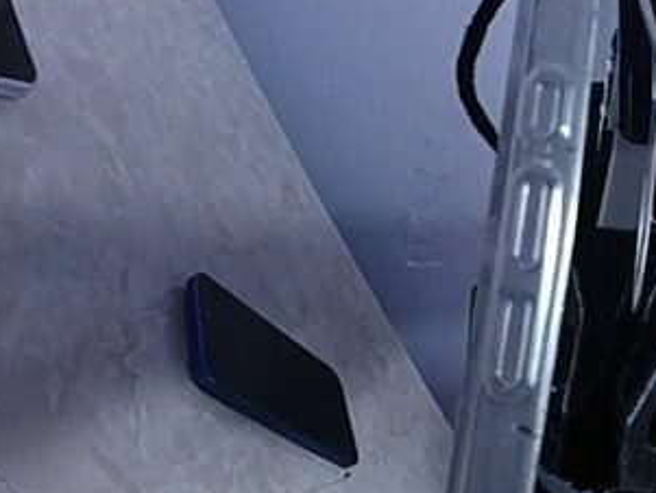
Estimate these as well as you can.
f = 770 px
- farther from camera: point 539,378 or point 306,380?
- point 306,380
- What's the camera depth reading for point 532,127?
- 90 mm
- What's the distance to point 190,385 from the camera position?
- 363 mm
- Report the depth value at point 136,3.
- 542 mm
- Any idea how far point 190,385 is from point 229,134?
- 263 mm
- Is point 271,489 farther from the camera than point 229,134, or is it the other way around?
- point 229,134
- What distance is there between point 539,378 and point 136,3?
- 522 mm
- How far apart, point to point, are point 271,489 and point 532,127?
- 318 mm
